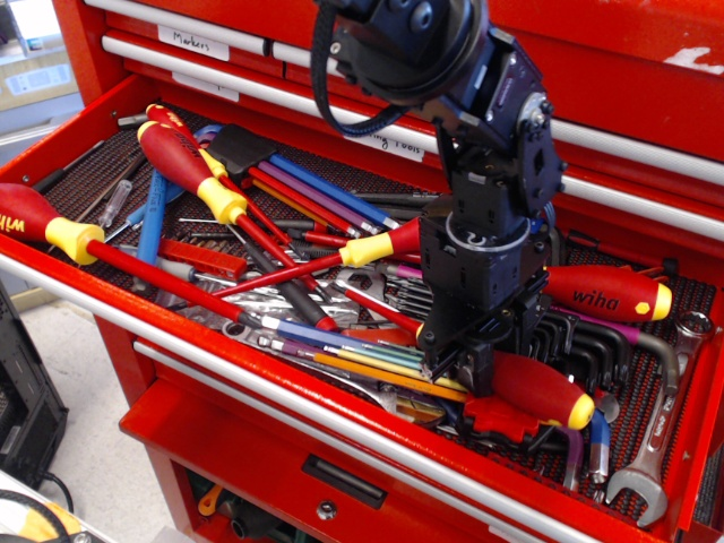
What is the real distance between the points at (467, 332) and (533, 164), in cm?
9.5
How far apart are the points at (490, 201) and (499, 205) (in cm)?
0.5
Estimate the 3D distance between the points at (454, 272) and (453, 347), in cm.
4.1
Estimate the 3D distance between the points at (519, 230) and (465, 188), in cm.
3.6
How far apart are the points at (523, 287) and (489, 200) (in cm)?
7.4
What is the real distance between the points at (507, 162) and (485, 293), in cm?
6.8
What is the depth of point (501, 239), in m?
0.32
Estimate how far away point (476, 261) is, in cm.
33.3
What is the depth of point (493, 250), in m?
0.32
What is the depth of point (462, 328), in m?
0.34
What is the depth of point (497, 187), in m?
0.30
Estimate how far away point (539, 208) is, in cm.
31.4
